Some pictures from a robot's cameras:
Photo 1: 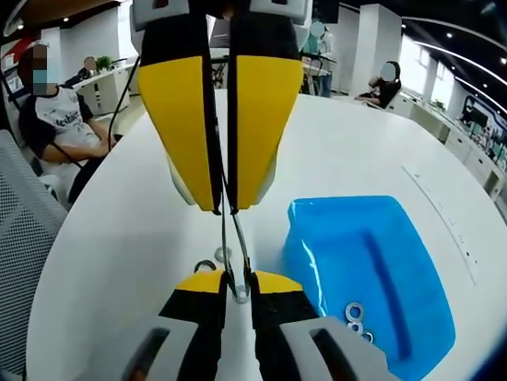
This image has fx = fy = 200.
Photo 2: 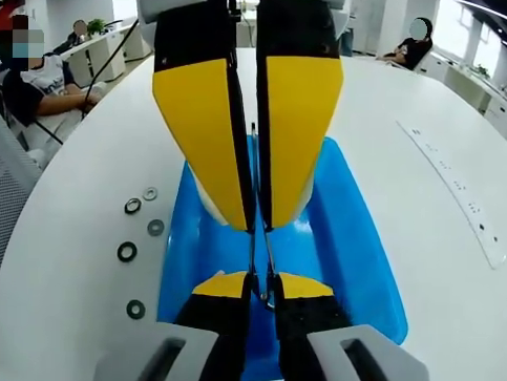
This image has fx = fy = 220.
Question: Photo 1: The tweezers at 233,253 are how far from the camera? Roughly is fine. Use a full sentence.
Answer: The tweezers at 233,253 are at a depth of 17 cm.

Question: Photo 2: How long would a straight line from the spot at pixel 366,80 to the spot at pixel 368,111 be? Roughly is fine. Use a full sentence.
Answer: The distance separating the spot at pixel 366,80 and the spot at pixel 368,111 is roughly 19 cm.

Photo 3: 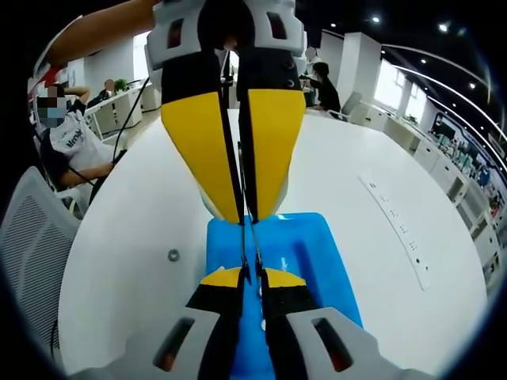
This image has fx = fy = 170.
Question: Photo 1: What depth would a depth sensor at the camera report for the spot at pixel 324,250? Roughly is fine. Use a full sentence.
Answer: The depth of the spot at pixel 324,250 is 17 cm.

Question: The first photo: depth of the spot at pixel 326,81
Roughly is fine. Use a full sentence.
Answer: The spot at pixel 326,81 is at a depth of 204 cm.

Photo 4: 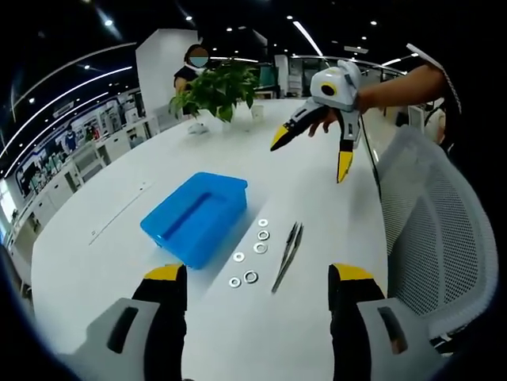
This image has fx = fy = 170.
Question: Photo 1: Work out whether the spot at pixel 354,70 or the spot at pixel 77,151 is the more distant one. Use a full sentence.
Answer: As for the spot at pixel 354,70 and the spot at pixel 77,151, the farther away is the spot at pixel 354,70.

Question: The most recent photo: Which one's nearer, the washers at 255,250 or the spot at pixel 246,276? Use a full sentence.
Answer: Of the spot at pixel 246,276 and the washers at 255,250, the one nearer the lens is the spot at pixel 246,276.

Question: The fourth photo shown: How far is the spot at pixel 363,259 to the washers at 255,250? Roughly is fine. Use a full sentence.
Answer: Going straight from the spot at pixel 363,259 to the washers at 255,250 covers 16 cm.

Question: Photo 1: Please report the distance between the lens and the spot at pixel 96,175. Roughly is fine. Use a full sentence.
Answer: The depth of the spot at pixel 96,175 is 23 cm.

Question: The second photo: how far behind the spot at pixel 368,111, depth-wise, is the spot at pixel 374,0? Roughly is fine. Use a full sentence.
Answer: The depth of the spot at pixel 374,0 exceeds that of the spot at pixel 368,111 by 222 cm.

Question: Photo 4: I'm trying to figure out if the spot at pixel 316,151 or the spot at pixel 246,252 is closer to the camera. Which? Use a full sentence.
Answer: Checking the spot at pixel 316,151 against the spot at pixel 246,252, the one with less depth is the spot at pixel 246,252.

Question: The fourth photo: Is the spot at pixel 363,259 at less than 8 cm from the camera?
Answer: no

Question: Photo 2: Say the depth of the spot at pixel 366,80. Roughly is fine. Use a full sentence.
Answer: The depth of the spot at pixel 366,80 is 45 cm.

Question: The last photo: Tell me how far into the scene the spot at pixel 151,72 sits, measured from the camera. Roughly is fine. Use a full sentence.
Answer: The camera is separated from the spot at pixel 151,72 by 235 cm.

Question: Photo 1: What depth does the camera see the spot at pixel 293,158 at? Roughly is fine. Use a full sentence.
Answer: Relative to the camera, the spot at pixel 293,158 sits at a depth of 29 cm.

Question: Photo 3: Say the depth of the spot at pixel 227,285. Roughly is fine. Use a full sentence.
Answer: The camera depth at the spot at pixel 227,285 is 8 cm.

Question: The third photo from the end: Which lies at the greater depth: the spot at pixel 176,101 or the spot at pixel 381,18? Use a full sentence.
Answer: Ranking the spot at pixel 176,101 and the spot at pixel 381,18 by depth, the farther comes out as the spot at pixel 381,18.

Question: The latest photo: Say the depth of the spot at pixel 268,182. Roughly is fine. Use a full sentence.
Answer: From the look of it, the spot at pixel 268,182 is 37 cm from the camera.

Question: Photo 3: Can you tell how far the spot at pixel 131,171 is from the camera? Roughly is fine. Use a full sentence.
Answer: The z-distance from the camera to the spot at pixel 131,171 is 28 cm.

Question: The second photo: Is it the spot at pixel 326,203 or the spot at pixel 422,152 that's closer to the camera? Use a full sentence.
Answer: Measured from the camera, the closer of the spot at pixel 326,203 and the spot at pixel 422,152 is the spot at pixel 326,203.

